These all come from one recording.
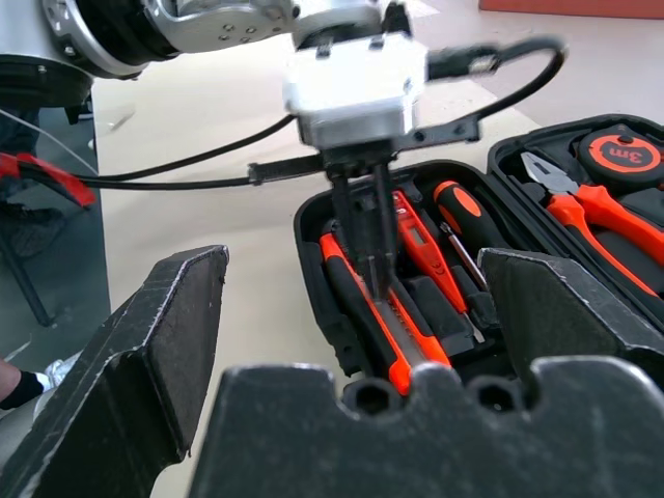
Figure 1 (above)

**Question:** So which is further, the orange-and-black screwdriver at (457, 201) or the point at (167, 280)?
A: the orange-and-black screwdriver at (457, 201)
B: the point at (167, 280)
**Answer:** A

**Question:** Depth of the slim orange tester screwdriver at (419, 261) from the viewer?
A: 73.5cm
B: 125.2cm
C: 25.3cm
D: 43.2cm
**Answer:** C

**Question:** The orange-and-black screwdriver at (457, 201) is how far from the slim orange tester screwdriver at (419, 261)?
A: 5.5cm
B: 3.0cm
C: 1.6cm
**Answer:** A

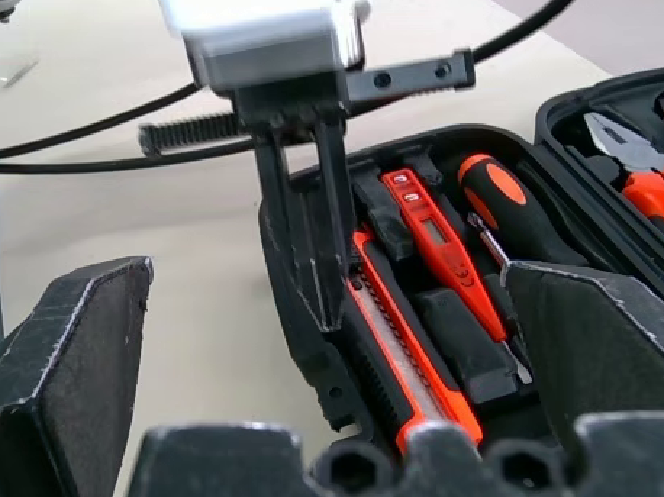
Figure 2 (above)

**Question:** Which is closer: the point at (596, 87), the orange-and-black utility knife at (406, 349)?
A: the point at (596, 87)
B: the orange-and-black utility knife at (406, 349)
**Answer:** B

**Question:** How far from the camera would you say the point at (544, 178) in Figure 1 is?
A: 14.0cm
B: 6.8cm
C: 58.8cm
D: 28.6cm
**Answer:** D

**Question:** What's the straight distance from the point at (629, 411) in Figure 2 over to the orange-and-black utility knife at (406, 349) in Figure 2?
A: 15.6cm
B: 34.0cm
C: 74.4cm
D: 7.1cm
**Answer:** A

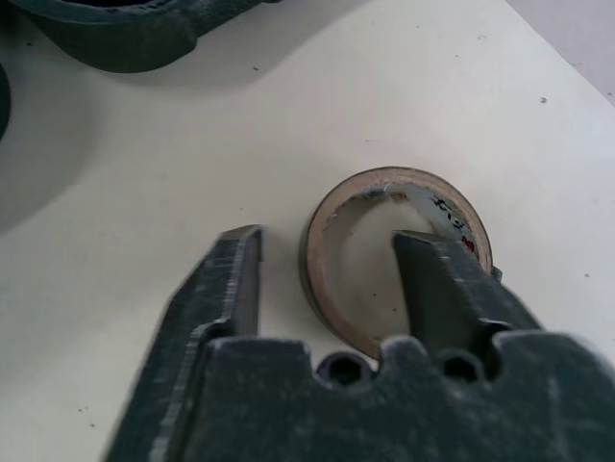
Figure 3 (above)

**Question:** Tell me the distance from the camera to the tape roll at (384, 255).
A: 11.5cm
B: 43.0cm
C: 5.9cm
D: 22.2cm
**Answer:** A

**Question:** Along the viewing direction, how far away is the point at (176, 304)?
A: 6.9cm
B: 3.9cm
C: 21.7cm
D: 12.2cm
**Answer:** A

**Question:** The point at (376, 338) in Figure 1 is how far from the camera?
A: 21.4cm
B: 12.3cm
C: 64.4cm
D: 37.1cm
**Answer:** A

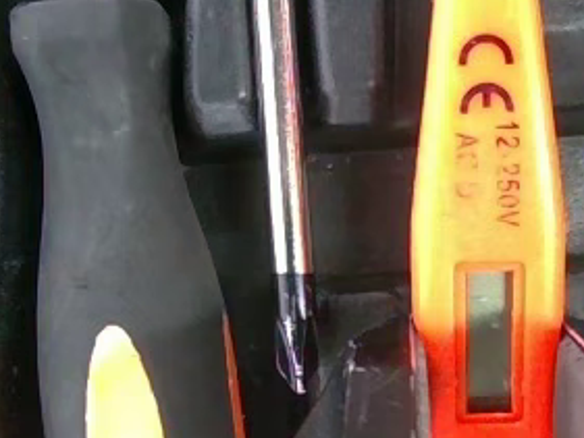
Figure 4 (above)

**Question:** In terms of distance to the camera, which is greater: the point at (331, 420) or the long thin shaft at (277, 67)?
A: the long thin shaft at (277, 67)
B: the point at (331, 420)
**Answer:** A

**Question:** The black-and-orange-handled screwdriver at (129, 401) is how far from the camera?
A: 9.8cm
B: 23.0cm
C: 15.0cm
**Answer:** A

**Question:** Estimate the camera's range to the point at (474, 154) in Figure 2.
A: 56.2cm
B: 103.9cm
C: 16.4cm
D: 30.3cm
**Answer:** D

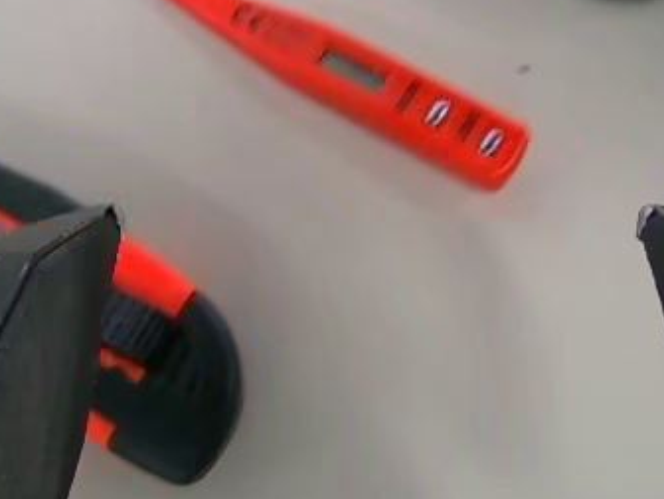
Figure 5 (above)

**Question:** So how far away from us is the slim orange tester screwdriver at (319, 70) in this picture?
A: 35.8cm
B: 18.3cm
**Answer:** B

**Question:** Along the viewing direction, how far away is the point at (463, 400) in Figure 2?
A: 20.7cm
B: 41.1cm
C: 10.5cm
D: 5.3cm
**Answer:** A

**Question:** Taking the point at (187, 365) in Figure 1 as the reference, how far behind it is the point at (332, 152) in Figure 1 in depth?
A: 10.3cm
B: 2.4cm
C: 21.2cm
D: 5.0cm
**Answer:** A

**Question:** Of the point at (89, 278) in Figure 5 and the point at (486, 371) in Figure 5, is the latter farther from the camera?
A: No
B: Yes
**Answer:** B

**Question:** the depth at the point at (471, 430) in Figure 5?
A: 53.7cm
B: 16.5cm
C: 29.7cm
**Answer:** B

